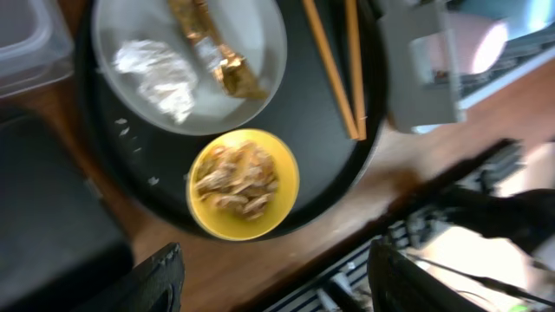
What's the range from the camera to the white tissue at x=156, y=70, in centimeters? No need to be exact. 26
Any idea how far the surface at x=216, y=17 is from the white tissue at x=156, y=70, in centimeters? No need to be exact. 10
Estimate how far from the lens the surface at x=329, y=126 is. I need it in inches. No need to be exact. 15
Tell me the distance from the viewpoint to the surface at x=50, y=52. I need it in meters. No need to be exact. 0.25
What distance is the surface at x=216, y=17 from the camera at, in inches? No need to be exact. 12
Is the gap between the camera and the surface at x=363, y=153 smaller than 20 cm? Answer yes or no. no
